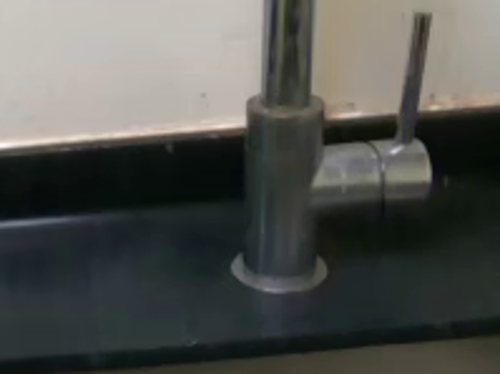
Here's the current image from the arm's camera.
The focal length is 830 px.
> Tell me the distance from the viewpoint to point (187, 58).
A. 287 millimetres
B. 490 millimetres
B. 490 millimetres
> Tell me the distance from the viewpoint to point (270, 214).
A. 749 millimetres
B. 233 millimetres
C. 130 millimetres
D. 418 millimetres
D. 418 millimetres
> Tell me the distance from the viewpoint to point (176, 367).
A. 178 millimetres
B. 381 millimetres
B. 381 millimetres
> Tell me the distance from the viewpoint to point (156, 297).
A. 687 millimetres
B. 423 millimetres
B. 423 millimetres
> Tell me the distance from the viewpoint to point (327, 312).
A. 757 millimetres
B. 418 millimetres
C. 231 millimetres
B. 418 millimetres
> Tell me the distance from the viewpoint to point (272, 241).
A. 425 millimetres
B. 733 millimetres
A. 425 millimetres
